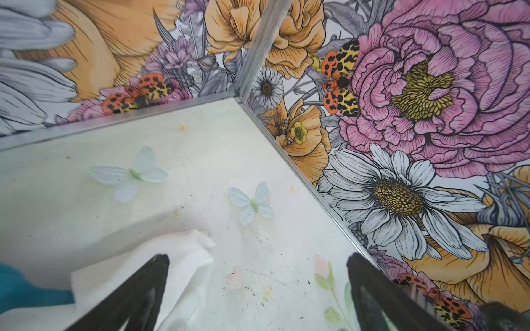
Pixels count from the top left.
how much to nudge the hand left or right for the white fabric at (94, 280) Left by 177 millimeters.
Would the white fabric at (94, 280) remain out ahead of the end effector after it moves 100 millimeters forward? No.
Where does the white fabric at (94, 280) lie vertically with respect to the gripper's line of approach, according to the wrist camera? Down by 115 millimeters.
